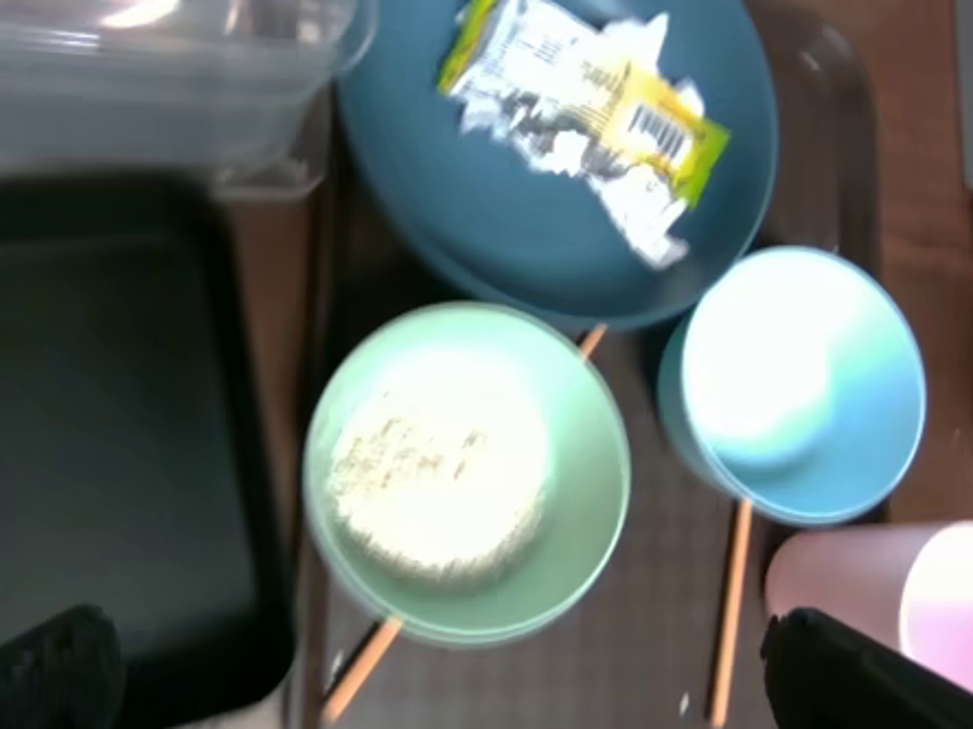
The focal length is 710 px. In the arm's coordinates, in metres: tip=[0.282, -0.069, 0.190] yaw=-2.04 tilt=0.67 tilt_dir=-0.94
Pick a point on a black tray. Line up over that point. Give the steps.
Black tray: pixel (1, 463)
Going straight down, the gripper lands at: (276, 547)
Offset right in the image ≈ -0.095 m
Offset up in the image ≈ 0.029 m
Image right, in the arm's axes = (cos(yaw), sin(yaw)) = (cos(-2.04), sin(-2.04)) = (-0.452, -0.892)
Image up, in the arm's axes = (-sin(yaw), cos(yaw)) = (0.892, -0.452)
Move = offset right × image right + offset up × image up = -0.095 × (-0.452, -0.892) + 0.029 × (0.892, -0.452) = (0.069, 0.072) m
Target = tip + move = (0.282, -0.069) + (0.069, 0.072) = (0.351, 0.003) m
Distance to move = √(0.069² + 0.072²) = 0.100 m
Lined up before the move (within 0.02 m)? 0.100 ≥ 0.02, so no
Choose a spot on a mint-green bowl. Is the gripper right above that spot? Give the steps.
Mint-green bowl: pixel (459, 338)
Going straight down, the gripper lands at: (276, 547)
Offset right in the image ≈ 0.065 m
Offset up in the image ≈ 0.079 m
Image right, in the arm's axes = (cos(yaw), sin(yaw)) = (cos(-2.04), sin(-2.04)) = (-0.452, -0.892)
Image up, in the arm's axes = (-sin(yaw), cos(yaw)) = (0.892, -0.452)
Move = offset right × image right + offset up × image up = 0.065 × (-0.452, -0.892) + 0.079 × (0.892, -0.452) = (0.041, -0.094) m
Target = tip + move = (0.282, -0.069) + (0.041, -0.094) = (0.323, -0.163) m
Distance to move = √(0.041² + (-0.094)²) = 0.103 m
Lined up (within 0.02 m)? 0.103 ≥ 0.02, so no
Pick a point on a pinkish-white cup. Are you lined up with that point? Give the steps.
Pinkish-white cup: pixel (954, 625)
Going straight down, the gripper lands at: (276, 547)
Offset right in the image ≈ 0.284 m
Offset up in the image ≈ -0.036 m
Image right, in the arm's axes = (cos(yaw), sin(yaw)) = (cos(-2.04), sin(-2.04)) = (-0.452, -0.892)
Image up, in the arm's axes = (-sin(yaw), cos(yaw)) = (0.892, -0.452)
Move = offset right × image right + offset up × image up = 0.284 × (-0.452, -0.892) + (-0.036) × (0.892, -0.452) = (-0.160, -0.237) m
Target = tip + move = (0.282, -0.069) + (-0.160, -0.237) = (0.122, -0.306) m
Distance to move = √((-0.160)² + (-0.237)²) = 0.286 m
Lined up (within 0.02 m)? 0.286 ≥ 0.02, so no
